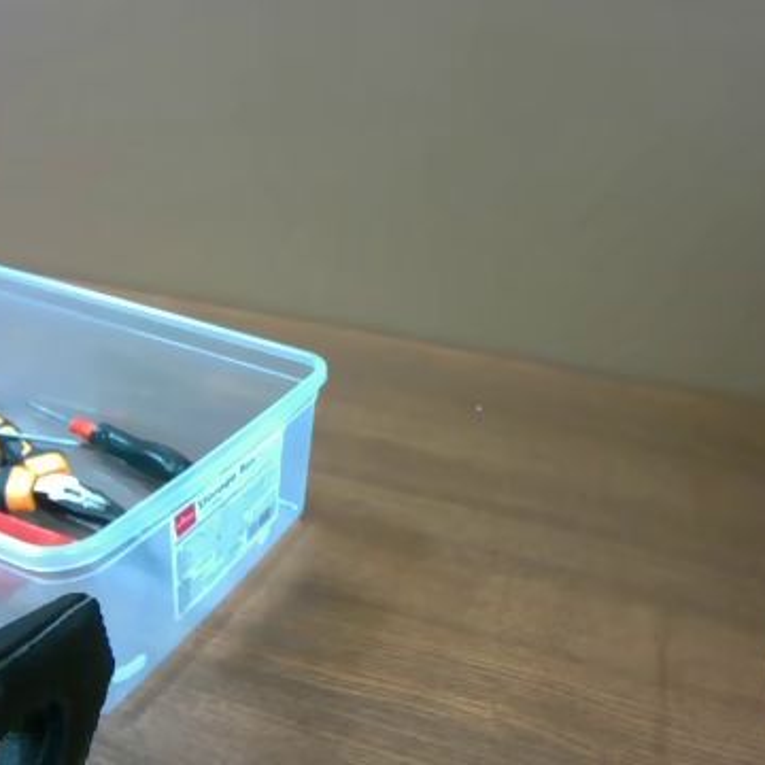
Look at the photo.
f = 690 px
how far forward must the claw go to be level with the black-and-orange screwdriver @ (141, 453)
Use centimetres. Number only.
28.2
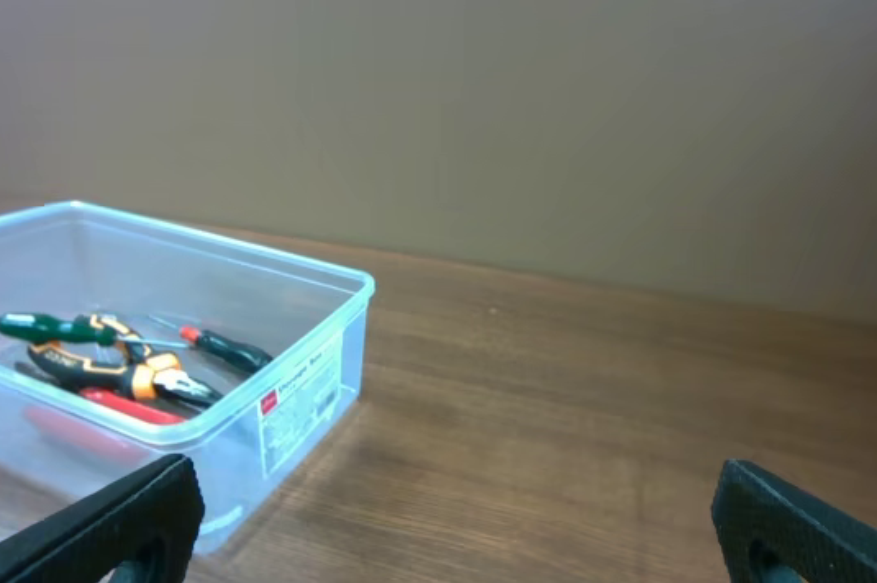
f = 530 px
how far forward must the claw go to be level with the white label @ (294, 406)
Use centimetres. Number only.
18.0
